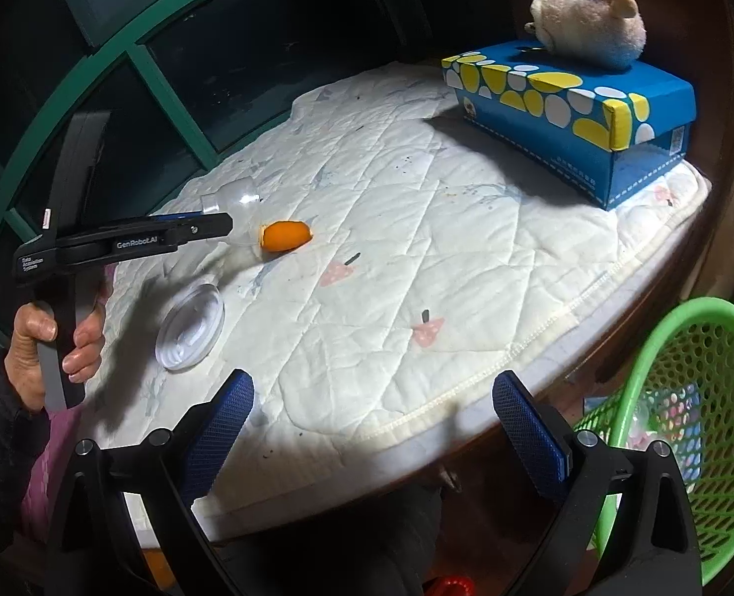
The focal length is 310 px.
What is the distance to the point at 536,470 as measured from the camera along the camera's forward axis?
0.07 m

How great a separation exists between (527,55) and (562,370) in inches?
10.80

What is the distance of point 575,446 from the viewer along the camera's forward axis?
62mm

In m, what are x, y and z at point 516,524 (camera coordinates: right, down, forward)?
(0.319, 0.498, 0.470)

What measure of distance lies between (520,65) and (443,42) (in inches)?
23.58

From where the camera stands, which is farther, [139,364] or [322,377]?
[139,364]

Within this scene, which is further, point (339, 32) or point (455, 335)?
point (339, 32)

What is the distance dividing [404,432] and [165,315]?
12.72 inches

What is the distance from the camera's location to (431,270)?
0.20 meters

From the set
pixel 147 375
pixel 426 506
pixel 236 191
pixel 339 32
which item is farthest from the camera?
pixel 339 32

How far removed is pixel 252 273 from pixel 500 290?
22.8 centimetres

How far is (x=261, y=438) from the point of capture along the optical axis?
0.18 meters

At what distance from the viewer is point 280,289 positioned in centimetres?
25.7

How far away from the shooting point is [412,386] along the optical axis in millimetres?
165

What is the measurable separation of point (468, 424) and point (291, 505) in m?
0.12

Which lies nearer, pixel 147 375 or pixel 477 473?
pixel 147 375

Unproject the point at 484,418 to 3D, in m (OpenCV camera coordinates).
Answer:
(0.062, 0.065, 0.146)

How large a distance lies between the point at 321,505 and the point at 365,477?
0.03 meters

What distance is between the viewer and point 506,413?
0.321 feet

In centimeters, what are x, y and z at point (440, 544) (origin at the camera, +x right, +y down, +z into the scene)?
(16.0, 55.6, 50.9)

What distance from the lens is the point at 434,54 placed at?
596 millimetres

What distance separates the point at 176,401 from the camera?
0.23 meters

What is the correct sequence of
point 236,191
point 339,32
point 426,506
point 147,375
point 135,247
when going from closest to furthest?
point 135,247 < point 236,191 < point 147,375 < point 426,506 < point 339,32
